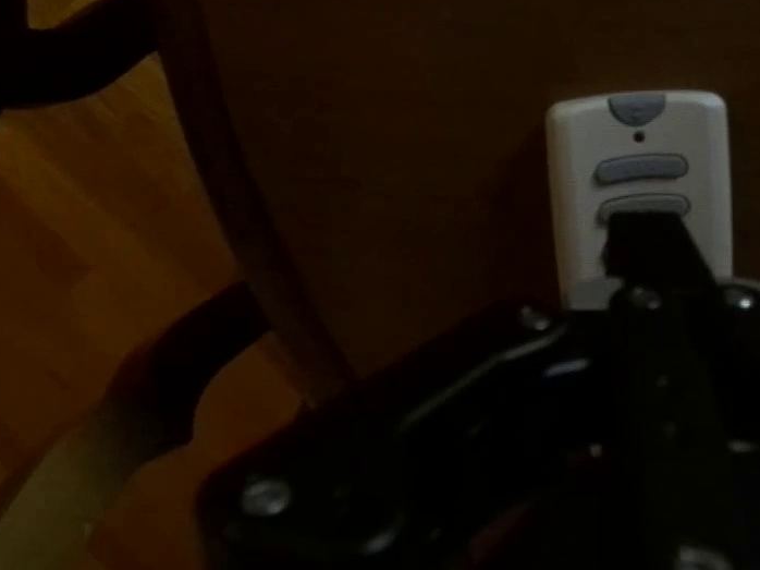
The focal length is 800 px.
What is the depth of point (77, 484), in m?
0.296
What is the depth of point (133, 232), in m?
1.030
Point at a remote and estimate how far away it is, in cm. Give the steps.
Position in the image: (642, 189)
Edges: (549, 204), (731, 191)
Apparent span = sqrt((731 - 549)**2 + (204 - 191)**2) = 182 px
Real span ~ 5.1 cm
Depth = focal length * real span / apparent span = 800 * 5.1 / 182 = 22.4 cm
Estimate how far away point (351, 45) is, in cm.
23.6
